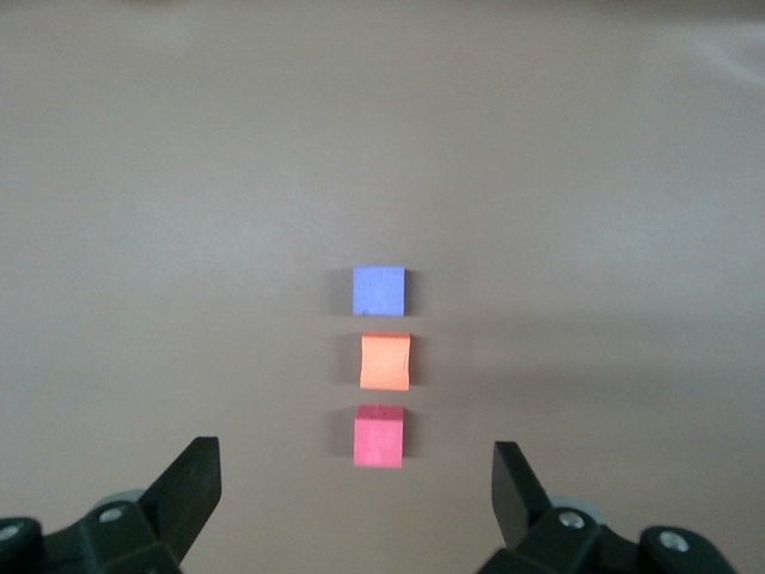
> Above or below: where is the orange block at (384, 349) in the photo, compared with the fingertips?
above
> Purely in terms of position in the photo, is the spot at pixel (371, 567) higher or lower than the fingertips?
lower
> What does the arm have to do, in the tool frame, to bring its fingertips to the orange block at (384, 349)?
right by 0.3 inches / down by 1.7 inches / forward by 15.8 inches
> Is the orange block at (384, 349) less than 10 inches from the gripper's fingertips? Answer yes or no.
no
